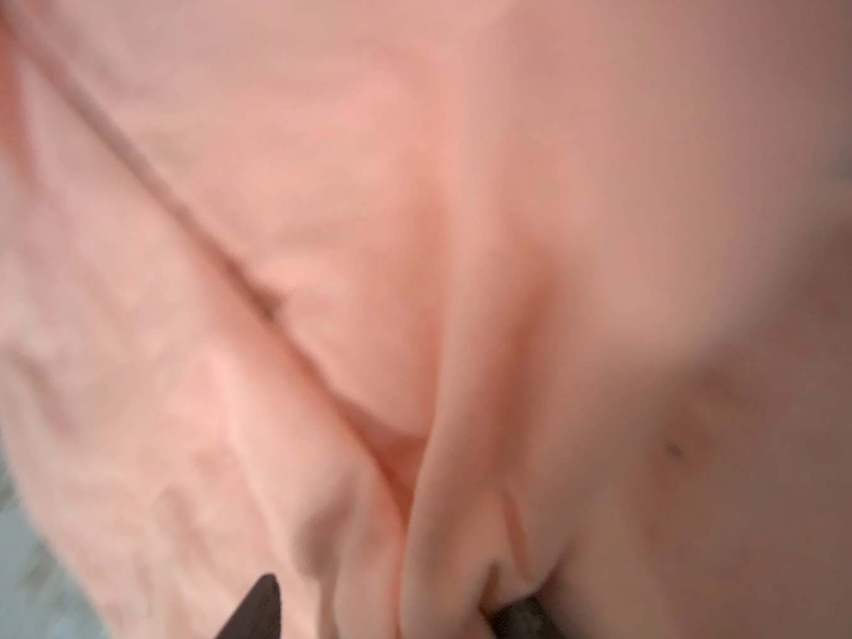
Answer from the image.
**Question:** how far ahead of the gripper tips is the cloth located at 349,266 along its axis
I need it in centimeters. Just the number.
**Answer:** 3.5

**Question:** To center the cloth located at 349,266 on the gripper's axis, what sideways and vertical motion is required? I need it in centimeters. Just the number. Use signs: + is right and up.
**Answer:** (-0.8, 6.0)

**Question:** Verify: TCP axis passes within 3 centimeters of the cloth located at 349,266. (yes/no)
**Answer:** No

